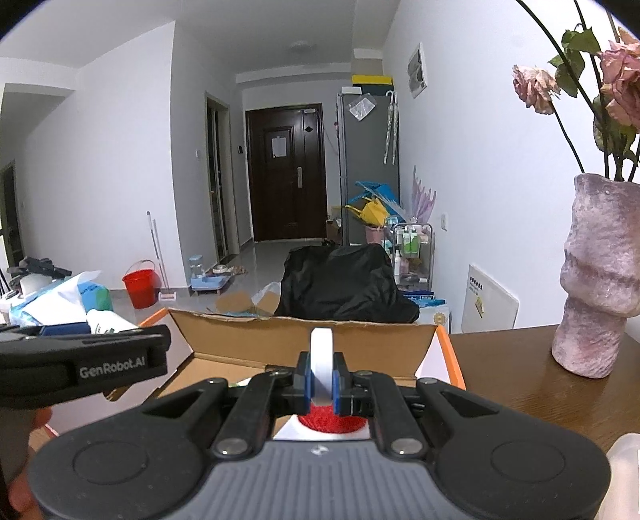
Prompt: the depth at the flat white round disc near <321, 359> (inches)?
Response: About 4.6in

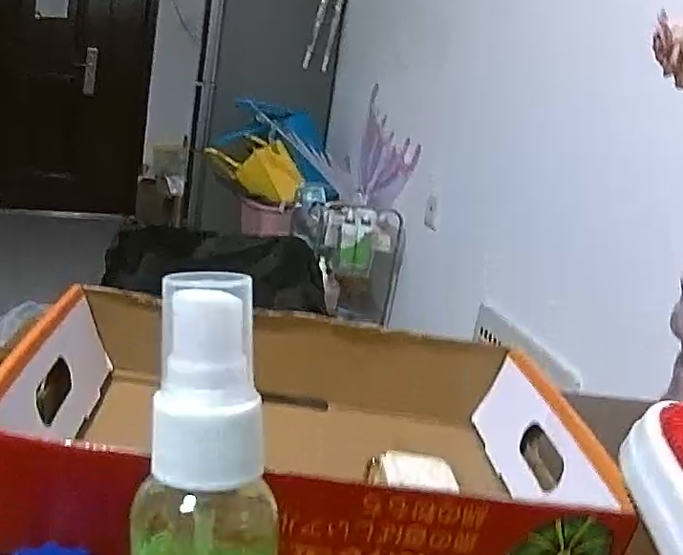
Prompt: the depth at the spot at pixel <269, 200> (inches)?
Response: About 105.4in

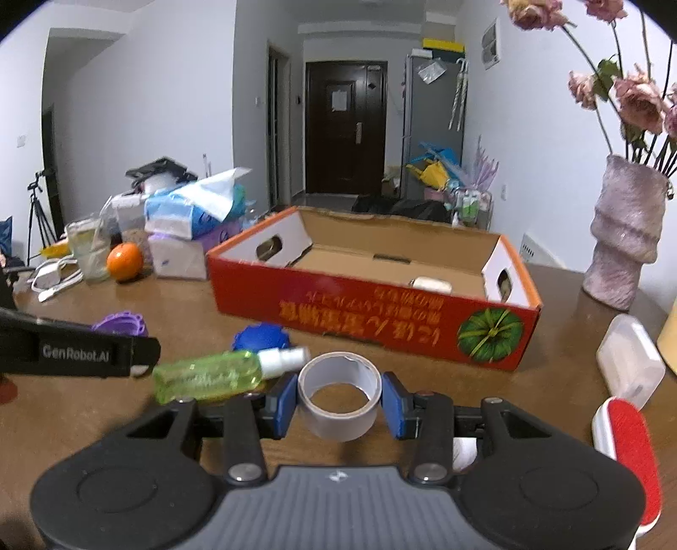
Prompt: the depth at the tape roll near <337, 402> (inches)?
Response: About 9.5in

